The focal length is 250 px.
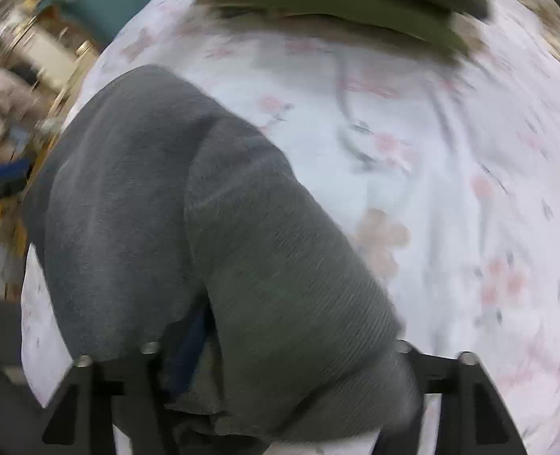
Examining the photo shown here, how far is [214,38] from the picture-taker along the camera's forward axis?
173mm

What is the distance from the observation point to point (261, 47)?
0.16 metres

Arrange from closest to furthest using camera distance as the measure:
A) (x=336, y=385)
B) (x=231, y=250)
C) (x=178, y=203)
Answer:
1. (x=336, y=385)
2. (x=231, y=250)
3. (x=178, y=203)

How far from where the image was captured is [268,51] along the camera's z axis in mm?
153

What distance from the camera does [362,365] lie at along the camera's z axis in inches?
2.57

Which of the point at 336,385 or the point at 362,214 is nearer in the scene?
the point at 336,385

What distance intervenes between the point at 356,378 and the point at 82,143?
9.02 inches

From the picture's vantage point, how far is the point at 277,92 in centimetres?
14.2

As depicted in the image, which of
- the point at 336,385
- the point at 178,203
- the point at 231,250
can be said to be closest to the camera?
the point at 336,385

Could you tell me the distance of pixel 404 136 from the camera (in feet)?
0.44

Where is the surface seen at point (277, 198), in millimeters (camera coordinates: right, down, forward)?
(-1, -10, 88)

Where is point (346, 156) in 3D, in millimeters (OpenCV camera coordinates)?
(37, -39, 128)

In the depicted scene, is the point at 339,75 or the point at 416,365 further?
the point at 339,75

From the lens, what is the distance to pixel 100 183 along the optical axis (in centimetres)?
13.0

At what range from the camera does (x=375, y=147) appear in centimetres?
13.2

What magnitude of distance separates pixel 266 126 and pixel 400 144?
0.270 ft

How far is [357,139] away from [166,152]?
0.11m

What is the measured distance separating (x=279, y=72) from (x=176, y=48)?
0.13m

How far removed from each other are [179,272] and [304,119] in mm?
107

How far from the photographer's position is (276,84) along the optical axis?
0.470ft

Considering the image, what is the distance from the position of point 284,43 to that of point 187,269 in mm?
176

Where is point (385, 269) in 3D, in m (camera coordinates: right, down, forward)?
(0.057, 0.022, 0.123)

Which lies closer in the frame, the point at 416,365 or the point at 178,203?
the point at 416,365
